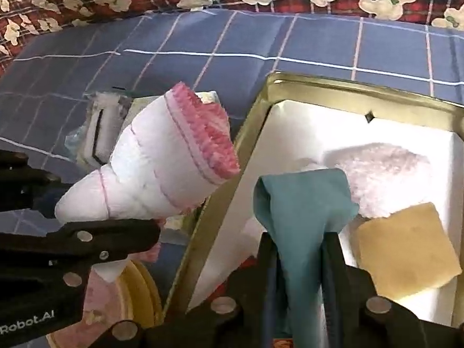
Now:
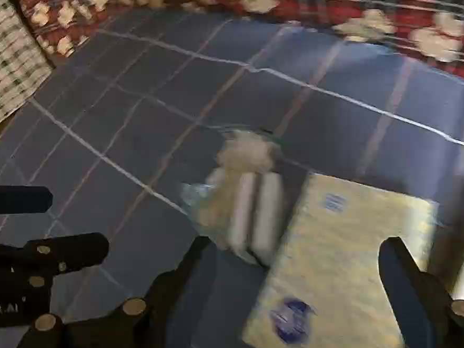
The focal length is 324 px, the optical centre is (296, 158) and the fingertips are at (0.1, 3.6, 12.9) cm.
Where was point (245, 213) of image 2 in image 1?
[92, 136]
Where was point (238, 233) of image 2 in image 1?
[87, 149]
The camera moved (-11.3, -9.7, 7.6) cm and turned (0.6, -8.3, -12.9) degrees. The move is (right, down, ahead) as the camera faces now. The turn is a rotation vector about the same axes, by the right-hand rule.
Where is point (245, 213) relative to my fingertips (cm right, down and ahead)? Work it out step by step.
Same point in image 1: (92, 136)
Lens distortion: too large to triangulate
Depth ≈ 22.0 cm
Right of the camera = (x - centre x) × depth / focal length = (245 - 296) × 22.0 / 324 = -3.5 cm
Down from the camera = (y - centre y) × depth / focal length = (213 - 158) × 22.0 / 324 = 3.7 cm
Offset = (right, down, depth) - fingertips = (-3.5, 3.7, 22.0) - (0.1, 3.6, 12.9) = (-3.6, 0.1, 9.1) cm
Between the fingers? no
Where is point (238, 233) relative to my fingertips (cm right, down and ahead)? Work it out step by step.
Same point in image 1: (87, 149)
Lens distortion: too large to triangulate
Depth ≈ 21.4 cm
Right of the camera ≈ -4.0 cm
Down from the camera ≈ 5.1 cm
Offset = (right, down, depth) - fingertips = (-4.0, 5.1, 21.4) - (0.1, 3.6, 12.9) = (-4.1, 1.5, 8.5) cm
Between the fingers? no
